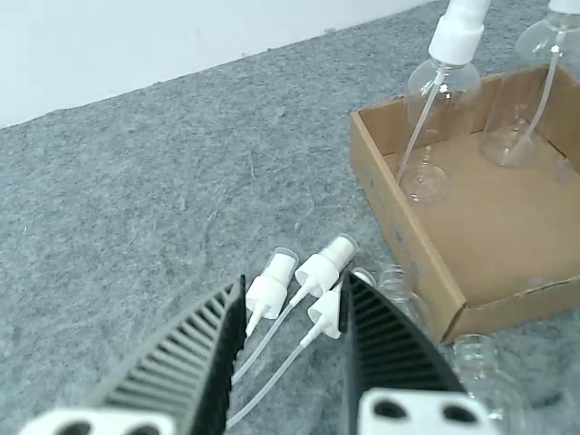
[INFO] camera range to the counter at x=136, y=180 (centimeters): 32.8
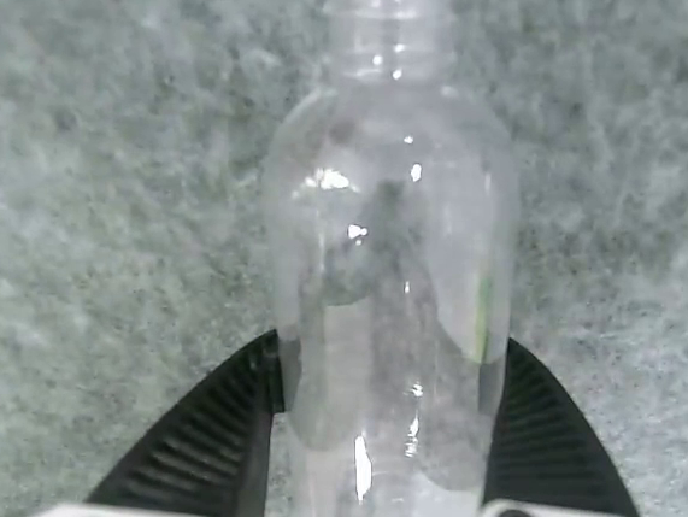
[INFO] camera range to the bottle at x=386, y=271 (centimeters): 11.3
